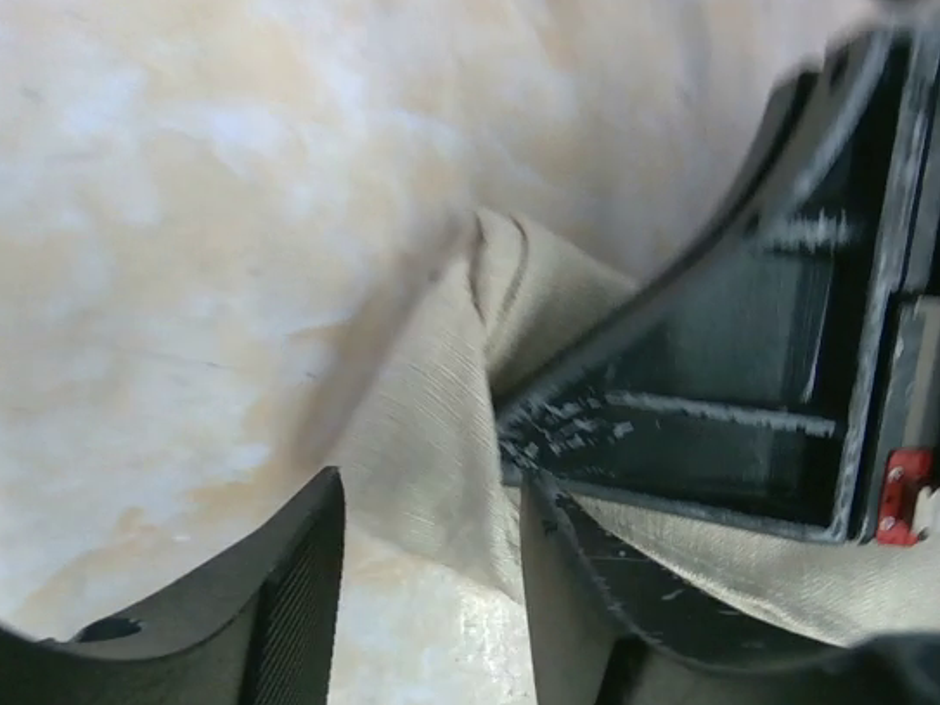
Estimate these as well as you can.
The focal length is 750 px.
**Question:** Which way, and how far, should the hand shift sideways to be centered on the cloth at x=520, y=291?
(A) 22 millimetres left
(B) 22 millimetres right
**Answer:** (B) 22 millimetres right

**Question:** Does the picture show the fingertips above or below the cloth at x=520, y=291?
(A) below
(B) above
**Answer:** (A) below

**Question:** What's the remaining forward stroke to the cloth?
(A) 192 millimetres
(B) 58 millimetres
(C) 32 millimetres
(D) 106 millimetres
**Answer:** (B) 58 millimetres

